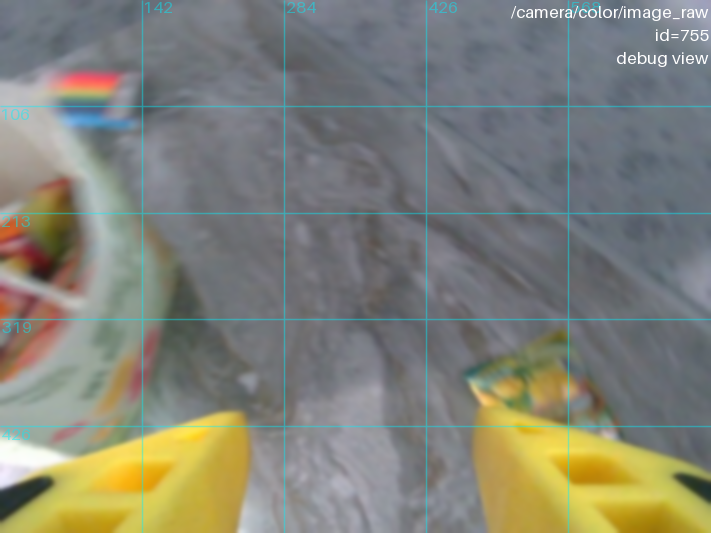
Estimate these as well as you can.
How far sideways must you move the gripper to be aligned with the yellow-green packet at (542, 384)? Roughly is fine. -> Right by 179 mm
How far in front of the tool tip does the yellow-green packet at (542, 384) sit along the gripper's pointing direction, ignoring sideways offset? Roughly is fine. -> 258 mm
